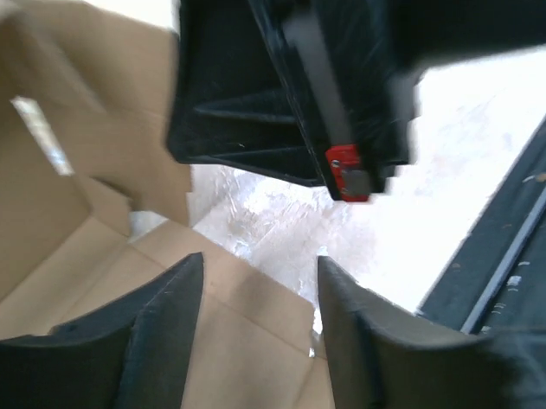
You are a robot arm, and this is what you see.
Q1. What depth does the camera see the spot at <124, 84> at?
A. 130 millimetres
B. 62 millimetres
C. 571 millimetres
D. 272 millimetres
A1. A

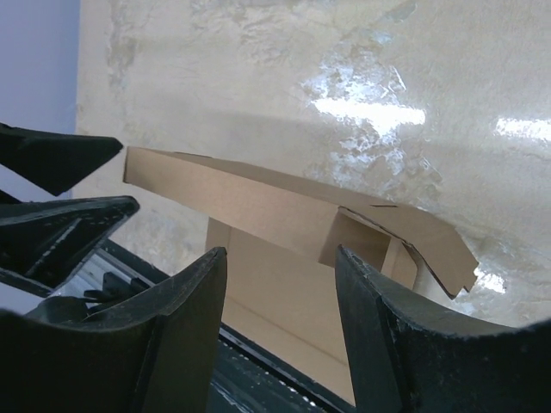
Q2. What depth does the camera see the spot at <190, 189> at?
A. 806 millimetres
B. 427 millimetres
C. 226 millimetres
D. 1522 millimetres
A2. C

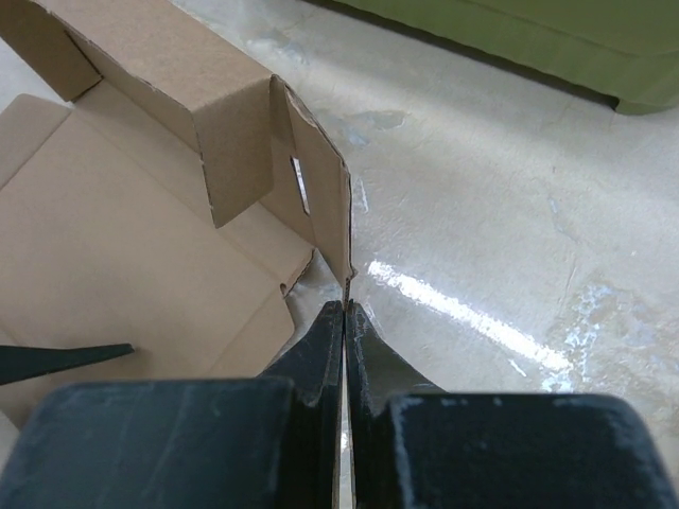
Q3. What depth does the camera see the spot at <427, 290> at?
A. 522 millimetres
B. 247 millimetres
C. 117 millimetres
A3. B

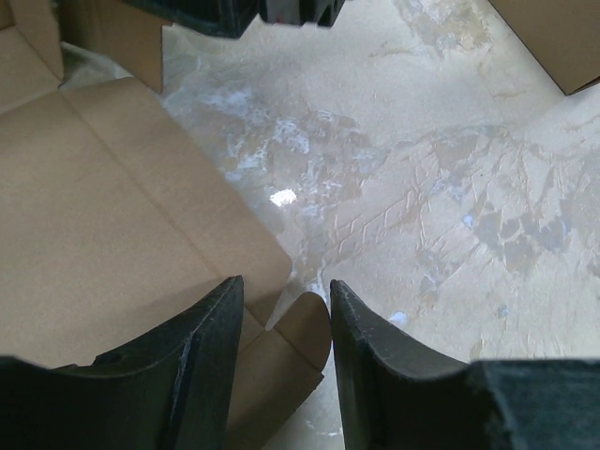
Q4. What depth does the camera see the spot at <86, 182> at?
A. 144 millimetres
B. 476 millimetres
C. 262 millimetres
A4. A

